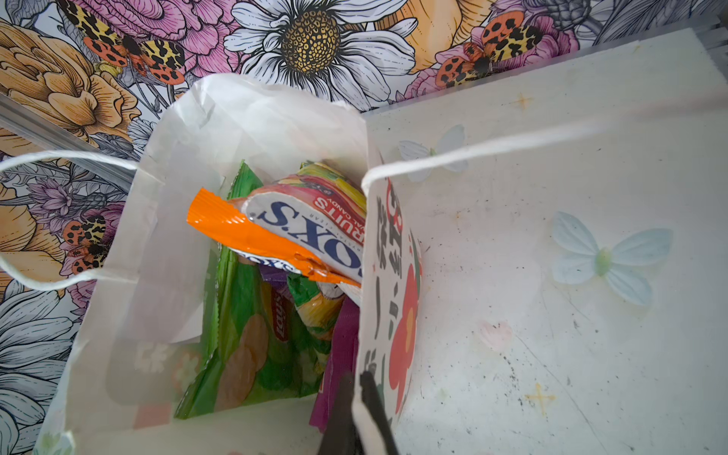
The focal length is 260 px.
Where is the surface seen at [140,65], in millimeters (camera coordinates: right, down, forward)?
(-369, -282, 437)

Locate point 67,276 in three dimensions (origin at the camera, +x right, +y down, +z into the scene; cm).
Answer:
(-66.2, 7.4, 58.3)

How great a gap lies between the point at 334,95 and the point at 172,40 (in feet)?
0.859

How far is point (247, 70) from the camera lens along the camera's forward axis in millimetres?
440

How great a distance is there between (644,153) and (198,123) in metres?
0.474

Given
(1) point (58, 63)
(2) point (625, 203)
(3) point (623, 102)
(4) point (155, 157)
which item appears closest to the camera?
(4) point (155, 157)

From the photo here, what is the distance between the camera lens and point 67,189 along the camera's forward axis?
0.598m

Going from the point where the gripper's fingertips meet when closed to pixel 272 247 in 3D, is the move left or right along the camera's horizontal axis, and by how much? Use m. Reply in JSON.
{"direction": "left", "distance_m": 0.043}

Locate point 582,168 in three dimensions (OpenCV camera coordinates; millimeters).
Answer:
(284, -86, 320)

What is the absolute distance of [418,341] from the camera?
0.317 metres

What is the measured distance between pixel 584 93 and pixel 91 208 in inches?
40.27

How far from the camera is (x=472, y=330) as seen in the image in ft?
0.989

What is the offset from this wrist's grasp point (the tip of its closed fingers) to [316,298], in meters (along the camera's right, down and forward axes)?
(-0.030, -0.008, 0.104)

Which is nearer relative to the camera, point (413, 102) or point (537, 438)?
point (537, 438)

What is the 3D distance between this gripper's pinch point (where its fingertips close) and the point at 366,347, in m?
0.014

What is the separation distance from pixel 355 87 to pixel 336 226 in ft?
1.316

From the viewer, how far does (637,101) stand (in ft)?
1.069

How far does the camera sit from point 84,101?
0.507 meters

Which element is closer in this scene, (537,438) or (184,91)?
(537,438)

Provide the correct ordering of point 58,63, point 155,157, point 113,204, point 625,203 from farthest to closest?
point 113,204
point 58,63
point 625,203
point 155,157

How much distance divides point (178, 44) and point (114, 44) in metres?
0.104

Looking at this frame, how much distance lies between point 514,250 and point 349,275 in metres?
0.262

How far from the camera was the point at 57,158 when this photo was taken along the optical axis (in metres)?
0.587

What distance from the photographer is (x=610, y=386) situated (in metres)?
0.246

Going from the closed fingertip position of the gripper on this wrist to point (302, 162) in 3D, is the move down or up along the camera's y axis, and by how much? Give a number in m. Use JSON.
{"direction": "up", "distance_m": 0.115}

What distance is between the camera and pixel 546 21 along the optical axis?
0.365 m

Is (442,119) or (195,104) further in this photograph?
(442,119)
